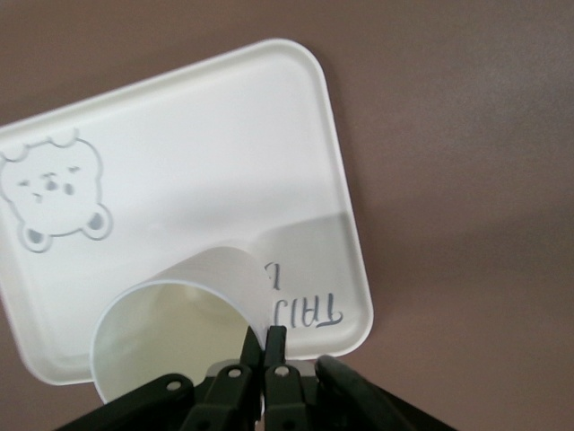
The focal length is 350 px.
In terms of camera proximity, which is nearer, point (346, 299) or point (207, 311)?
point (207, 311)

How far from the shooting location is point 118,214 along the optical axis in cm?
27.5

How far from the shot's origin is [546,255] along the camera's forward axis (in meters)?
0.23

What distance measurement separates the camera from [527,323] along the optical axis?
0.774ft

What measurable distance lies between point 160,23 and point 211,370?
23.5 centimetres

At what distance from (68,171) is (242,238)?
15.2 cm

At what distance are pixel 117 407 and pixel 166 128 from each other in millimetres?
201

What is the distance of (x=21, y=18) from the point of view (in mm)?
261

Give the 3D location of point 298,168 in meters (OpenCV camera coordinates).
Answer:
(0.006, -0.034, 0.242)

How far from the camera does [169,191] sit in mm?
264

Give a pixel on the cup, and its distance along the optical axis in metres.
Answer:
[175, 323], 0.202 metres

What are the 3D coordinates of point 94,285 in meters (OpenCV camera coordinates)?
(-0.164, 0.058, 0.291)

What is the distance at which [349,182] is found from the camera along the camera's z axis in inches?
9.49

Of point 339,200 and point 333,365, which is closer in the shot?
point 333,365

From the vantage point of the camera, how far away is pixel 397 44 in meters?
0.22

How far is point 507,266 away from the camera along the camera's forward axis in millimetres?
232

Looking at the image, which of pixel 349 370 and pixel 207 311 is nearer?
pixel 349 370

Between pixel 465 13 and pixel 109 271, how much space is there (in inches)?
12.50
